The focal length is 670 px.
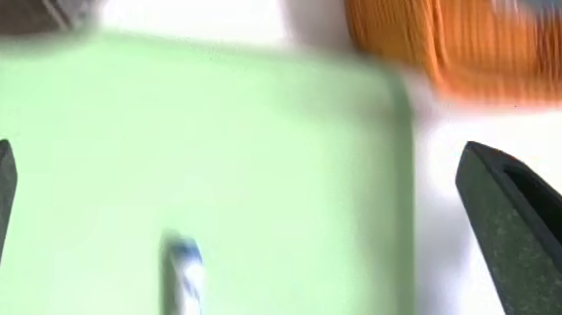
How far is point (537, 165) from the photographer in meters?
0.63

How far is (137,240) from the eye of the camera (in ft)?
1.16

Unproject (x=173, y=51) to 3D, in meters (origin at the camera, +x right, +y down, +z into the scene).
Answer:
(-0.061, -0.059, 0.372)

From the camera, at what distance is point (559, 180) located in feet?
2.15

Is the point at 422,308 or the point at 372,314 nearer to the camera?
the point at 372,314

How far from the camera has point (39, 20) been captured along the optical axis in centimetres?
22.4

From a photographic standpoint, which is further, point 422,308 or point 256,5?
point 422,308

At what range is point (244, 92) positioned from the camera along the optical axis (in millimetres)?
406

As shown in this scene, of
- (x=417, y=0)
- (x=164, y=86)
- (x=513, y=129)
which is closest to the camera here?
(x=164, y=86)

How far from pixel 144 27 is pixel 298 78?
116 millimetres

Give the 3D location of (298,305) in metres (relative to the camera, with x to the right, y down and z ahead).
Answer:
(0.010, 0.095, 0.430)

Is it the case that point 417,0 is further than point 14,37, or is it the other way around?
point 417,0

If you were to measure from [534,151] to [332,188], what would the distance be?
0.839ft

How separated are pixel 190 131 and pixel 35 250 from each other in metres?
0.11

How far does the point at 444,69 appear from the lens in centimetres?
40.0

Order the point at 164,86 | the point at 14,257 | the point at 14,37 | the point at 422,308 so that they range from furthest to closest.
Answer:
1. the point at 422,308
2. the point at 164,86
3. the point at 14,257
4. the point at 14,37

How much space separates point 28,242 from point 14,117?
6.1 centimetres

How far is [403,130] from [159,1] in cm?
21.8

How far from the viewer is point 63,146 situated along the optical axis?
326mm

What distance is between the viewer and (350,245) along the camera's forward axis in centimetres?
46.3

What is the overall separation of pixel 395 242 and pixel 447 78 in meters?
0.14

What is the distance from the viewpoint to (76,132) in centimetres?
33.1

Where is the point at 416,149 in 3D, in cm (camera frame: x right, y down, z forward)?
(9.8, -0.5, 51.6)
